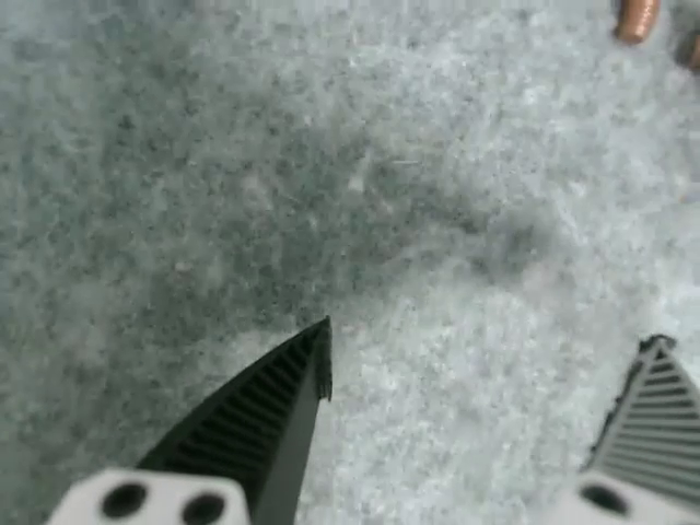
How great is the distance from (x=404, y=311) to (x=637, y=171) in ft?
0.28

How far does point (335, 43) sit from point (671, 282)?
0.412 feet

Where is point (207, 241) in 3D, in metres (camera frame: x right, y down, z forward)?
(-0.037, -0.006, 0.128)

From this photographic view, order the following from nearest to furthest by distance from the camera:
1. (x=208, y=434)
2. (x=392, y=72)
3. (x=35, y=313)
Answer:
1. (x=208, y=434)
2. (x=35, y=313)
3. (x=392, y=72)

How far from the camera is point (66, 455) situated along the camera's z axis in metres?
0.12

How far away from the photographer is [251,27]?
131mm

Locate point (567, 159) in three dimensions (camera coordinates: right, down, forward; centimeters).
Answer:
(6.6, -3.1, 15.0)

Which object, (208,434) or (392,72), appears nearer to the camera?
(208,434)

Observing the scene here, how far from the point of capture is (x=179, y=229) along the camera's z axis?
0.13 meters

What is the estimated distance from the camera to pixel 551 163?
149mm

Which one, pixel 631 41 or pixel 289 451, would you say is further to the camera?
pixel 631 41

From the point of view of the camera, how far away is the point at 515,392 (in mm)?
146

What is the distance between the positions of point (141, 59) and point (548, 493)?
165 millimetres

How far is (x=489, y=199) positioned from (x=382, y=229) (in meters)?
0.03

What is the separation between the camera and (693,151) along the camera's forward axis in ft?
0.52

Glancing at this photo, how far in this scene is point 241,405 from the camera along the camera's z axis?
0.10m

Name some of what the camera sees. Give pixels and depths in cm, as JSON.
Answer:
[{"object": "bolt", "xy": [637, 16], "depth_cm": 14.6}]

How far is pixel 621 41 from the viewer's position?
154 mm
